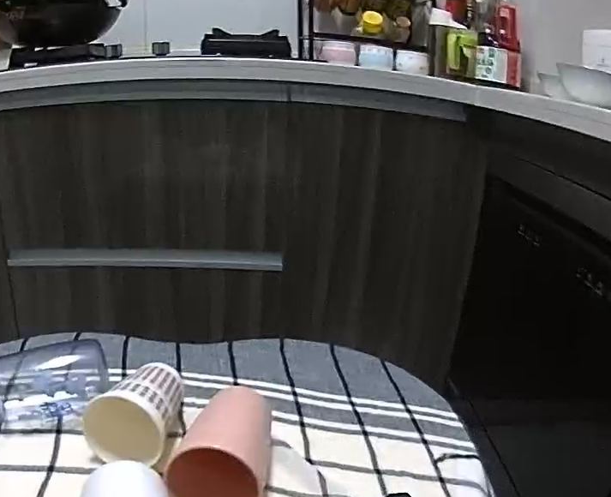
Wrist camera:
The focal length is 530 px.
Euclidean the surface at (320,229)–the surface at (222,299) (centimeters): 26
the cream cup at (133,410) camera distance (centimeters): 39
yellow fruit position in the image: No yellow fruit in this image.
